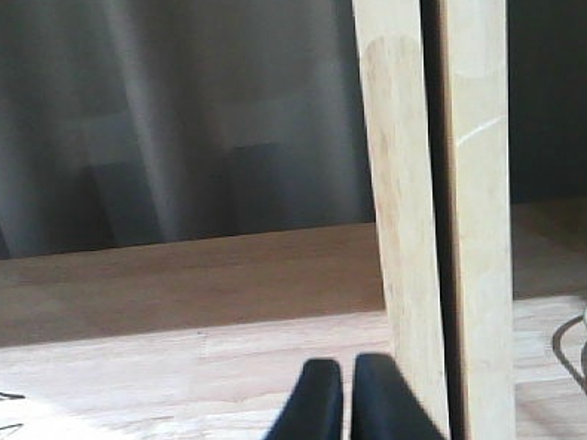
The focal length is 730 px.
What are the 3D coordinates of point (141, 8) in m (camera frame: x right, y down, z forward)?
(-0.116, -0.163, 0.582)

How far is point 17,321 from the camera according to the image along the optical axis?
504mm

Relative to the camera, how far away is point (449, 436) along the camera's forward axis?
26.6cm

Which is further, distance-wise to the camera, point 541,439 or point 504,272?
point 541,439

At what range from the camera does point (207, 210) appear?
64.6cm

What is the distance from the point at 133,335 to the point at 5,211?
231 millimetres

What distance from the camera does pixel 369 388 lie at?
10.2 centimetres

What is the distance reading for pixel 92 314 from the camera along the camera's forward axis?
19.62 inches

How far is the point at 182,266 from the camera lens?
0.544m

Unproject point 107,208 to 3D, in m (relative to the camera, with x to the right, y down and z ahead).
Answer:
(-0.162, -0.010, 0.661)

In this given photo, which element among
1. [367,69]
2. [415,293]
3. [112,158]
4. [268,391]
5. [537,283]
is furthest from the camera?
[112,158]

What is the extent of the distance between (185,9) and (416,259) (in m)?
0.414

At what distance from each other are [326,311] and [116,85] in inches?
11.06

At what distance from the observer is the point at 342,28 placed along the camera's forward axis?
1.906 ft

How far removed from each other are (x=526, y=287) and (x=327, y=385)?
0.369 m

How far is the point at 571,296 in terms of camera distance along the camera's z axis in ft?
1.410

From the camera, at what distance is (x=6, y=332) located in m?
0.494

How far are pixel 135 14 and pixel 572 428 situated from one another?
0.436 metres

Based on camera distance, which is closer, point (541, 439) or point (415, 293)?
point (415, 293)

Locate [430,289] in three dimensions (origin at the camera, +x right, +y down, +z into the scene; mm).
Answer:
(44, 23, 237)

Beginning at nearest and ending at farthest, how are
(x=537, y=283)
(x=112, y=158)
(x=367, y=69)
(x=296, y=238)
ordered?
(x=367, y=69)
(x=537, y=283)
(x=296, y=238)
(x=112, y=158)

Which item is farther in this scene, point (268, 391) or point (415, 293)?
point (268, 391)

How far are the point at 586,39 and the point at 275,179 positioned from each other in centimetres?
27.5
